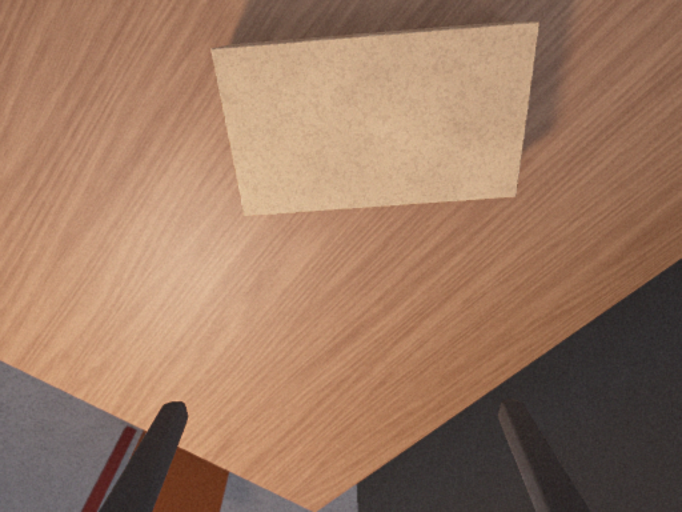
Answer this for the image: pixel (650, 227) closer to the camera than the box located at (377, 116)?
No

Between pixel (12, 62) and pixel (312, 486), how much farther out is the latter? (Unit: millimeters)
321

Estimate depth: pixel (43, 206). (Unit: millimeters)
468

